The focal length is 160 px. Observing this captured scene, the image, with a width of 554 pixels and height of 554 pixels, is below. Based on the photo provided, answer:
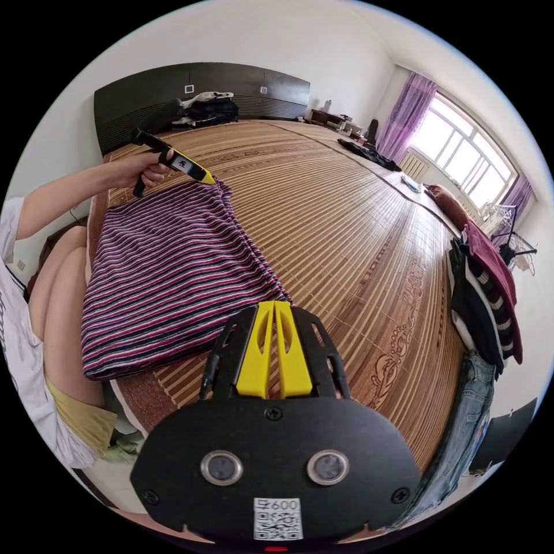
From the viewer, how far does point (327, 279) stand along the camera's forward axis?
374 mm

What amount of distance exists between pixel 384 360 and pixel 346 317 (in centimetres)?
12.8

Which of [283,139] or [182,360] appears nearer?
[182,360]

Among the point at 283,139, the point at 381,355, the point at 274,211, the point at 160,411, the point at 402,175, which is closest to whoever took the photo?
the point at 160,411

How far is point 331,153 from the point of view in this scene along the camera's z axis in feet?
3.101

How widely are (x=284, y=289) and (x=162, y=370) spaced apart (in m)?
0.283

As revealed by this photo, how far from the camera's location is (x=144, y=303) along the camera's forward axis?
0.243 m

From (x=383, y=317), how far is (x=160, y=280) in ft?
1.607

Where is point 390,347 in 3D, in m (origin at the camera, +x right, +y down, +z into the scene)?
(0.253, 0.143, 0.296)

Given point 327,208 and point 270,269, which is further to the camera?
point 327,208

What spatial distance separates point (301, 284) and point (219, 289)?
0.567 ft

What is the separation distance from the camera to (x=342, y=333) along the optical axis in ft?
1.004

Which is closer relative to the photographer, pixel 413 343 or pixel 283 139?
pixel 413 343

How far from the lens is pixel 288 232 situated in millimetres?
428

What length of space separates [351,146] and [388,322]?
1.728 meters

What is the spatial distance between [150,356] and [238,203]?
0.448 meters

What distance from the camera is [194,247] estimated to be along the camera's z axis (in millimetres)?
322

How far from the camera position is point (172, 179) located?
490mm

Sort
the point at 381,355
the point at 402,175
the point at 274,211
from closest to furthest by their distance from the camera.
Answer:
the point at 381,355 < the point at 274,211 < the point at 402,175

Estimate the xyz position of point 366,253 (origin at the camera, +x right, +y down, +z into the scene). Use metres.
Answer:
(0.270, -0.089, 0.448)

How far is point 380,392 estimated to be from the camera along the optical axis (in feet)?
0.805

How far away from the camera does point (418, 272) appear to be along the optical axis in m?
0.442

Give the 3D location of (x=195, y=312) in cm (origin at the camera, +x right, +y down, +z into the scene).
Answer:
(-14.2, 5.1, 26.2)
